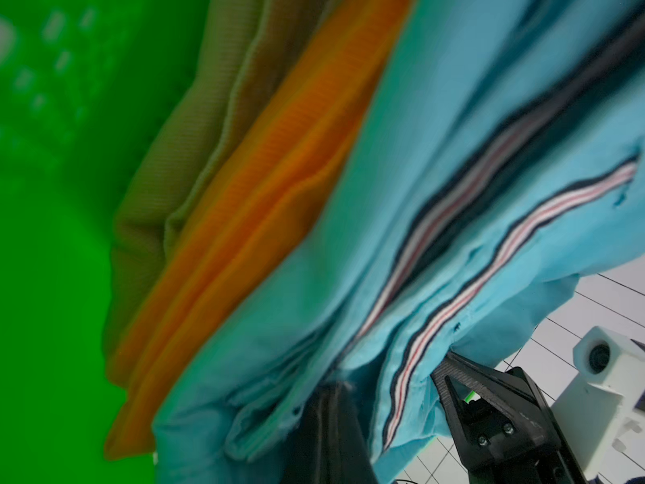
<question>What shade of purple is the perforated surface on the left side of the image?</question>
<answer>It is bright green, not purple.</answer>
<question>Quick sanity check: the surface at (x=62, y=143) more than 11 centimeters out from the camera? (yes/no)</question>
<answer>no</answer>
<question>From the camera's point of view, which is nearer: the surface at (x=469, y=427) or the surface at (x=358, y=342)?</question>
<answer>the surface at (x=358, y=342)</answer>
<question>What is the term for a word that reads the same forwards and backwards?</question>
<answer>Such a word is called a palindrome.</answer>
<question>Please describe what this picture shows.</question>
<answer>The picture shows a close view of folded tan, orange and light blue fabric items against a bright green perforated surface, with black gripper fingers at the light blue fabric and a white tiled surface in the background.</answer>
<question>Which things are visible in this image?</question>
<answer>Tan, orange and light blue fabric items, a bright green perforated surface, black gripper fingers, a white device and white tiles are visible.</answer>
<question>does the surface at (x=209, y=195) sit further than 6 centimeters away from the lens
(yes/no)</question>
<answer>yes</answer>
